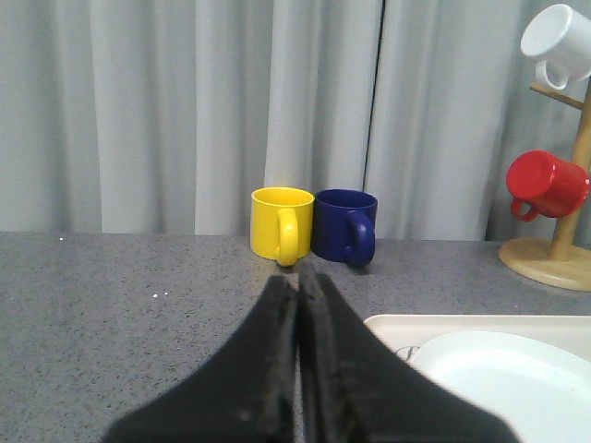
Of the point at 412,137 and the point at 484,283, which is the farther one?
the point at 412,137

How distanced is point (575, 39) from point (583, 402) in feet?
1.22

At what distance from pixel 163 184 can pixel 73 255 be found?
165mm

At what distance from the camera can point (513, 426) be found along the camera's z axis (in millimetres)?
353

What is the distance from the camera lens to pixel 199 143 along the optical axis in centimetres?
66.1

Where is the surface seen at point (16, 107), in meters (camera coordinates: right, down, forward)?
(-0.395, -0.132, 0.644)

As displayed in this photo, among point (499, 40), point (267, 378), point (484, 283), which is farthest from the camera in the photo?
point (499, 40)

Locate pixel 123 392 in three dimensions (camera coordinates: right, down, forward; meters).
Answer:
(-0.141, 0.157, 0.373)

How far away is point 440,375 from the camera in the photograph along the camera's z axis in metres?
0.41

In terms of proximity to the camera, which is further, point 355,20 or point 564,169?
point 355,20

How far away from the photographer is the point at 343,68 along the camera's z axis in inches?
25.08

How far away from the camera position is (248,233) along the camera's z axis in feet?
2.37

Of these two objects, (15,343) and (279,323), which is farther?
(15,343)

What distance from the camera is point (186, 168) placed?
2.299 ft

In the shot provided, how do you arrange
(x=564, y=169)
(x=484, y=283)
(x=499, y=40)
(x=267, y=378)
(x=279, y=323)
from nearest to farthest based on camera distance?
(x=267, y=378)
(x=279, y=323)
(x=564, y=169)
(x=484, y=283)
(x=499, y=40)

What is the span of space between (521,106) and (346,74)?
0.27m

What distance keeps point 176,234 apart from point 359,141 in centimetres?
31.2

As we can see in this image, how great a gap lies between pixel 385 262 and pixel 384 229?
3.63 inches

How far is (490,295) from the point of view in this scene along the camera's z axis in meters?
0.56

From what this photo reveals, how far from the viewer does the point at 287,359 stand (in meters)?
0.09

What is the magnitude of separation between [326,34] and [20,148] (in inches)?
18.44

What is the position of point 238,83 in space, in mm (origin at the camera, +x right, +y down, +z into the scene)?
(-83, -169, 653)

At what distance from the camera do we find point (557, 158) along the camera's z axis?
0.55 metres
